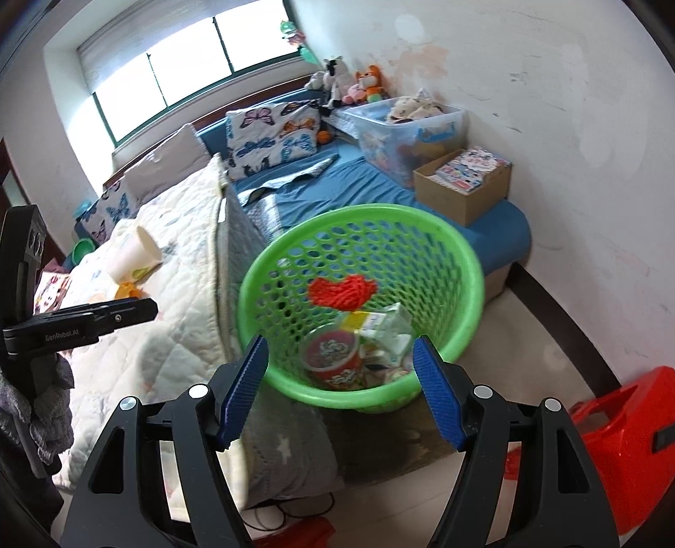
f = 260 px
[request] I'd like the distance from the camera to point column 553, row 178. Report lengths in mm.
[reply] Around 502 millimetres.
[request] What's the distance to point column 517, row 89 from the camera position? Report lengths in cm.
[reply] Around 45.3 centimetres.
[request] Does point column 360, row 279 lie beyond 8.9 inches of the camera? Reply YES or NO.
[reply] YES.
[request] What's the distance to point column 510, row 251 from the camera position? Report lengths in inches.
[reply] Around 25.8 inches.
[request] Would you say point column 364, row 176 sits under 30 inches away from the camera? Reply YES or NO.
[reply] NO.
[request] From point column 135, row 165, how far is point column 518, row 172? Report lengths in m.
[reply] Around 2.049 metres.
